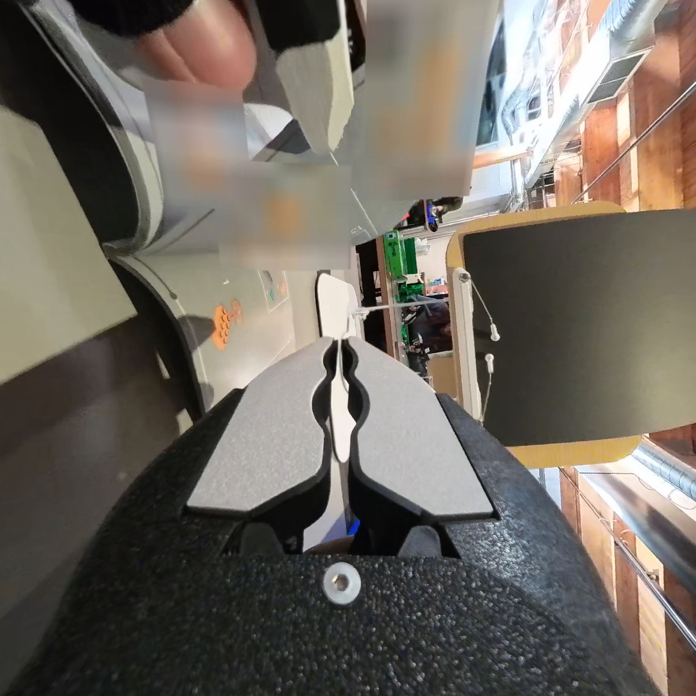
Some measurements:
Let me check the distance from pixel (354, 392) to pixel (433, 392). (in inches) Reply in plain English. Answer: The direct distance between pixel (354, 392) and pixel (433, 392) works out to 1.0 inches.
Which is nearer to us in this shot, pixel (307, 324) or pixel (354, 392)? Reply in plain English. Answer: Of pixel (354, 392) and pixel (307, 324), the one nearer the lens is pixel (354, 392).
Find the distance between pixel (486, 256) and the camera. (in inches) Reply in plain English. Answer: The distance between the lens and pixel (486, 256) is 16.7 inches.
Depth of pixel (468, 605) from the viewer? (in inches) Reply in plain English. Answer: The range from the camera to pixel (468, 605) is 1.8 inches.
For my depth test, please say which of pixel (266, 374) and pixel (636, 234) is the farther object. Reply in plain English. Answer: In this photo, of pixel (266, 374) and pixel (636, 234), the more distant one is pixel (636, 234).
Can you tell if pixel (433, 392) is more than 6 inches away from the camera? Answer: No.
